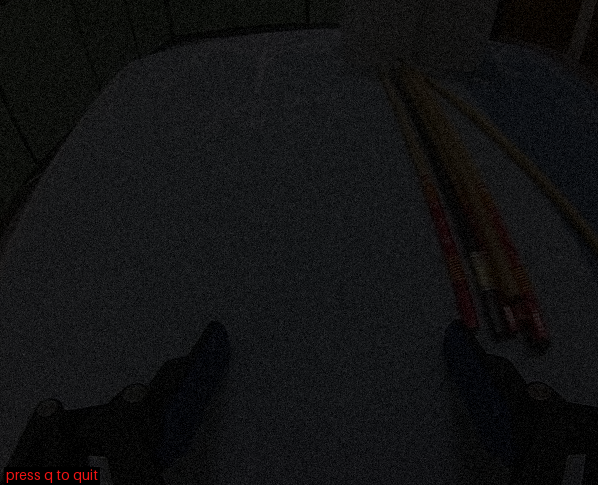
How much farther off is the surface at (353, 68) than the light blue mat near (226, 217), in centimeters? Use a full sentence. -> The surface at (353, 68) is more remote from the camera than the light blue mat near (226, 217) by 9.9 cm.
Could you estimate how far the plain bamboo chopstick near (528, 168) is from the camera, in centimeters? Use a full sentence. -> The distance from the camera to the plain bamboo chopstick near (528, 168) comes out to 17.2 cm.
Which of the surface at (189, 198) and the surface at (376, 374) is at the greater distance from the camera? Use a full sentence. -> Between the surface at (376, 374) and the surface at (189, 198), the one that lies farther from the camera is the surface at (189, 198).
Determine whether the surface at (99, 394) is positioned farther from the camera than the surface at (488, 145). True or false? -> False
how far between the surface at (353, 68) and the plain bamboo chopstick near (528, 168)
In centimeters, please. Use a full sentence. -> The segment joining the surface at (353, 68) and the plain bamboo chopstick near (528, 168) has a length of 17.3 cm.
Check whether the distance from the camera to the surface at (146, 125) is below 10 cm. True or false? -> False
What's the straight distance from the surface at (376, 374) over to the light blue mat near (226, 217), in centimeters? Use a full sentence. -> The straight-line distance between the surface at (376, 374) and the light blue mat near (226, 217) is 10.3 cm.
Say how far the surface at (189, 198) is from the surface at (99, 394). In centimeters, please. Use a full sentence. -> Measured in 3D, the distance from the surface at (189, 198) to the surface at (99, 394) is 11.1 cm.
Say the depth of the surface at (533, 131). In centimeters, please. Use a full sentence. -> In camera coordinates, the surface at (533, 131) has a depth of 20.3 cm.
